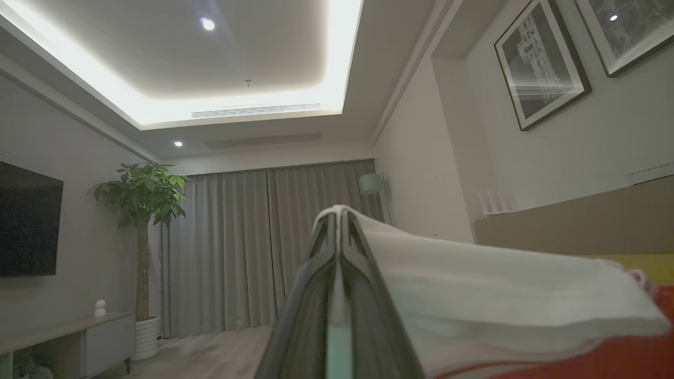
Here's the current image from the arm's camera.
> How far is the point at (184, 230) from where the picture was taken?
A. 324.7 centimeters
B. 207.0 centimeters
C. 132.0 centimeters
A.
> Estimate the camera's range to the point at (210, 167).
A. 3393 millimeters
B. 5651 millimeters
A.
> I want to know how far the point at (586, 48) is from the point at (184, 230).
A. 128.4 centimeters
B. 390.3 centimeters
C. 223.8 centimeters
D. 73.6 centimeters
B.
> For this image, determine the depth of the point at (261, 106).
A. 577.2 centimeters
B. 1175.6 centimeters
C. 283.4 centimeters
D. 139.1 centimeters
C.
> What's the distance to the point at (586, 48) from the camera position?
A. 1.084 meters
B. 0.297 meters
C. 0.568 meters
A.
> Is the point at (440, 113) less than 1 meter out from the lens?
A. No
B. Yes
A.
